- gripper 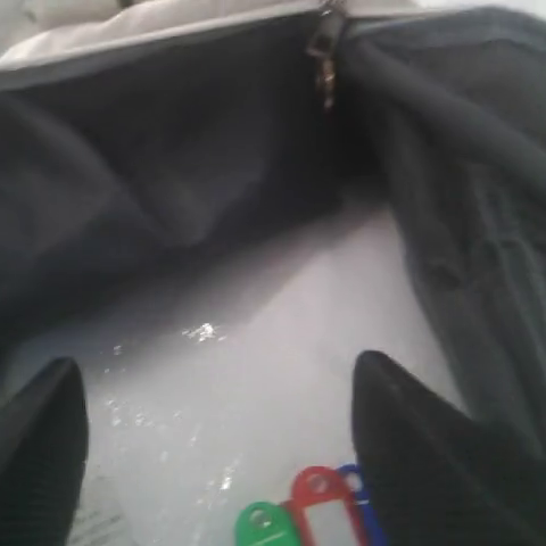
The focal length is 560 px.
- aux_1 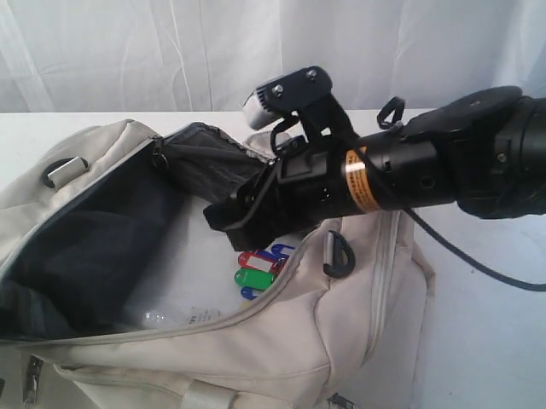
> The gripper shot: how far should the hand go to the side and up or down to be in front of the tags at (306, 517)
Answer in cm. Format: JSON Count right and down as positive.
{"right_cm": 3.5, "down_cm": 9.2}
